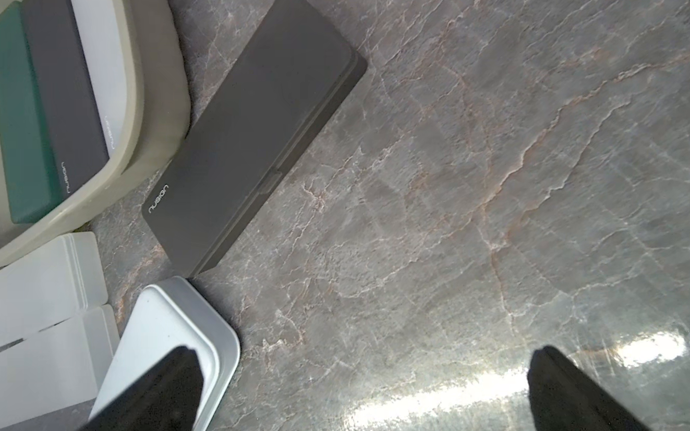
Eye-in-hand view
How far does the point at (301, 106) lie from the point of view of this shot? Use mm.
211mm
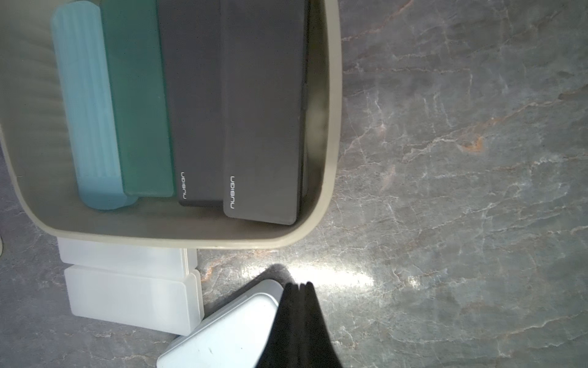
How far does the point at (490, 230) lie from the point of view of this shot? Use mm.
193mm
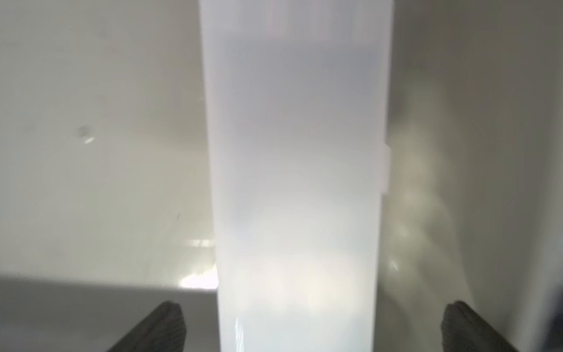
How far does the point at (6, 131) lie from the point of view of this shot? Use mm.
149mm
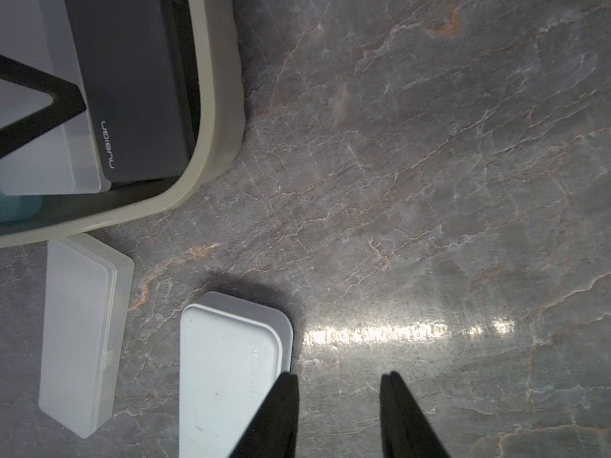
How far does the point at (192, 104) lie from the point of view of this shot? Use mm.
173mm
